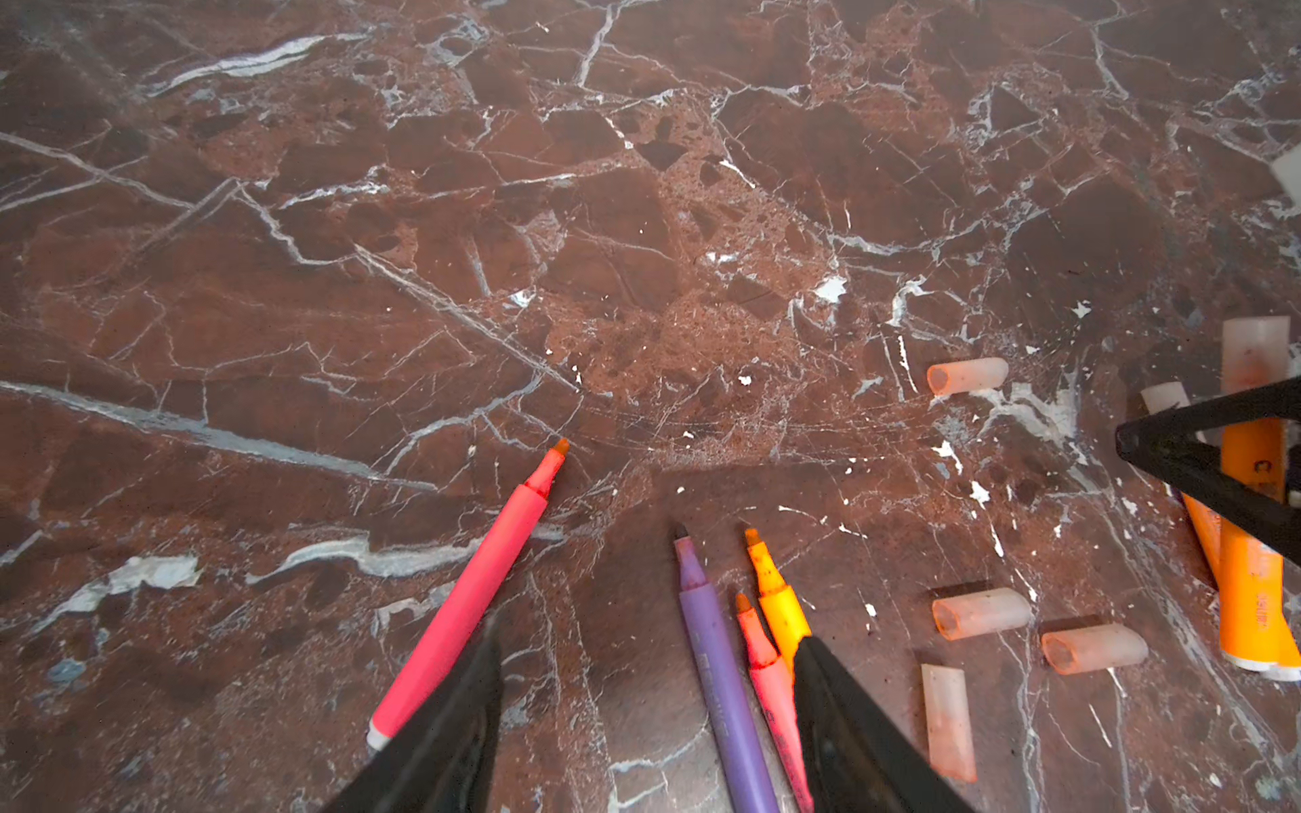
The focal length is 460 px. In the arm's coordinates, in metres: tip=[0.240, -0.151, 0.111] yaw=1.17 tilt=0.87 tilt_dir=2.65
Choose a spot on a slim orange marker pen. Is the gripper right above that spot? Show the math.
Slim orange marker pen: at (779, 599)
Spot straight below the gripper: (616, 639)
Offset right in the picture ≈ 0.066 m
Offset up in the picture ≈ 0.014 m
Picture right, in the arm's axes = (cos(yaw), sin(yaw)) = (cos(1.17), sin(1.17)) = (0.390, 0.921)
Picture up, in the arm's axes = (-sin(yaw), cos(yaw)) = (-0.921, 0.390)
Move = offset right × picture right + offset up × picture up = 0.066 × (0.390, 0.921) + 0.014 × (-0.921, 0.390) = (0.013, 0.066) m
New position = tip + move = (0.240, -0.151) + (0.013, 0.066) = (0.253, -0.085) m
Length of the move = √(0.013² + 0.066²) = 0.067 m
Lined up (within 0.02 m)? 0.067 ≥ 0.02, so no
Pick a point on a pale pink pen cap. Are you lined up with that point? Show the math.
Pale pink pen cap: at (1095, 648)
Spot straight below the gripper: (616, 639)
Offset right in the picture ≈ 0.205 m
Offset up in the picture ≈ -0.005 m
Picture right, in the arm's axes = (cos(yaw), sin(yaw)) = (cos(1.17), sin(1.17)) = (0.390, 0.921)
Picture up, in the arm's axes = (-sin(yaw), cos(yaw)) = (-0.921, 0.390)
Move = offset right × picture right + offset up × picture up = 0.205 × (0.390, 0.921) + (-0.005) × (-0.921, 0.390) = (0.085, 0.187) m
New position = tip + move = (0.240, -0.151) + (0.085, 0.187) = (0.325, 0.036) m
Length of the move = √(0.085² + 0.187²) = 0.205 m
Lined up (within 0.02 m)? 0.205 ≥ 0.02, so no
